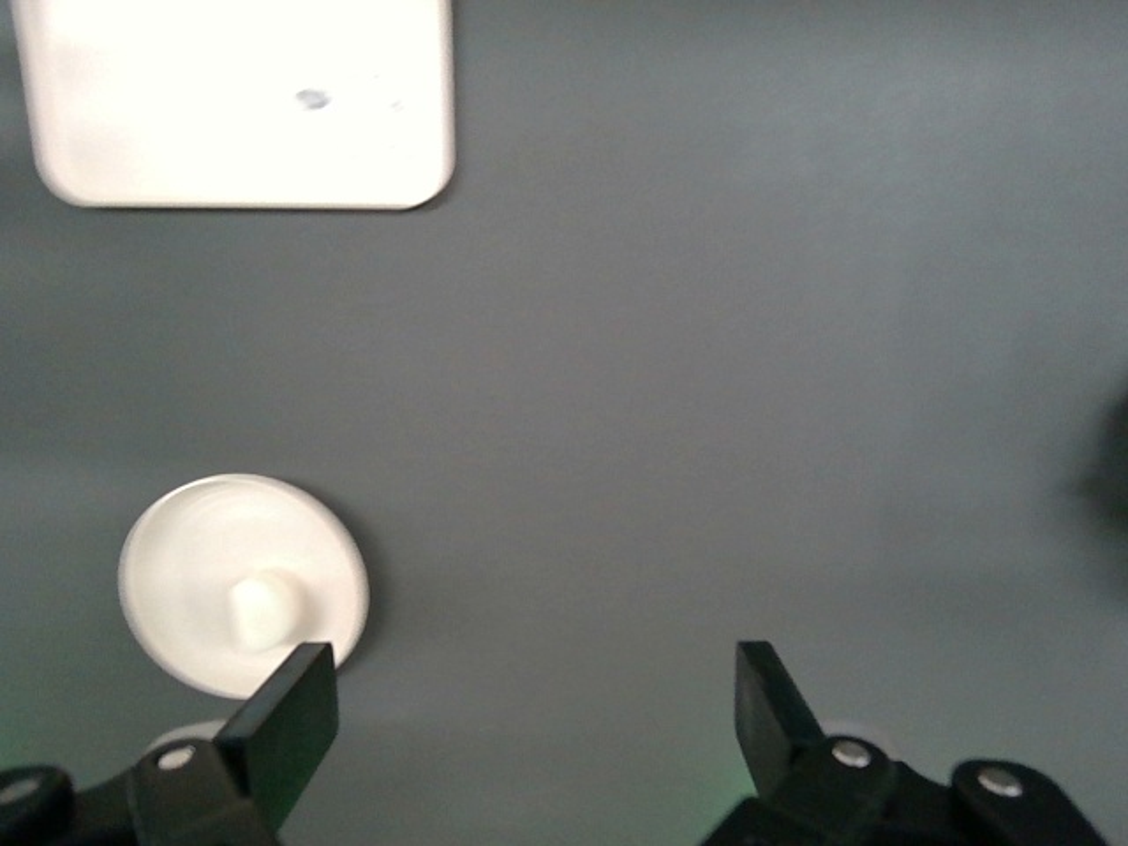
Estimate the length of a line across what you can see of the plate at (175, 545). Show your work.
Real size ≈ 20.3 cm
Edges: (129, 624), (354, 541)
Size in the image = √((354 - 129)² + (624 - 541)²) = 240 px
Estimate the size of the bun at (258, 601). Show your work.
Real size ≈ 6.0 cm
Edges: (247, 578), (280, 644)
Size in the image = √((280 - 247)² + (644 - 578)²) = 74 px
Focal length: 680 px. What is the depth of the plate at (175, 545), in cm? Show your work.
Depth = focal length × real size / size in the image = 680 × 20.3 / 240 = 57.5 cm
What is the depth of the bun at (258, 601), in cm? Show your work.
Depth = focal length × real size / size in the image = 680 × 6.0 / 74 = 55.1 cm
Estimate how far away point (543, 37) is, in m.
0.51
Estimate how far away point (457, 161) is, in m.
0.52
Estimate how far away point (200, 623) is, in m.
0.59
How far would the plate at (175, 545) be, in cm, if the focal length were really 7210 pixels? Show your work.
Depth = focal length × real size / size in the image = 7210 × 20.3 / 240 = 609.8 cm
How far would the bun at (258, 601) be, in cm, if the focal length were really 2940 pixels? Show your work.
Depth = focal length × real size / size in the image = 2940 × 6.0 / 74 = 238.4 cm
